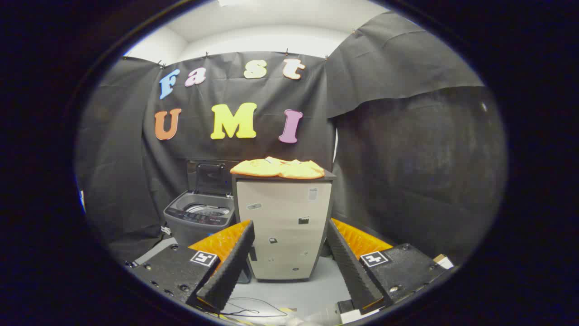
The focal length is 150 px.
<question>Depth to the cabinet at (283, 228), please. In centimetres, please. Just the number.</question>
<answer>52.1</answer>
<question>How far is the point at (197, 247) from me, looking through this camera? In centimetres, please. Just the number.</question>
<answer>7.6</answer>
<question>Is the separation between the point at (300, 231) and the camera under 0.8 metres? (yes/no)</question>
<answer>yes</answer>
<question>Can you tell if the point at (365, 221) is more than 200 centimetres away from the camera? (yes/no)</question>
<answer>no</answer>
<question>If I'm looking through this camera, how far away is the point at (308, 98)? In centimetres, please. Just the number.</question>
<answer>105.9</answer>
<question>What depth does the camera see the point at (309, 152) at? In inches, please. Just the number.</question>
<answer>44.4</answer>
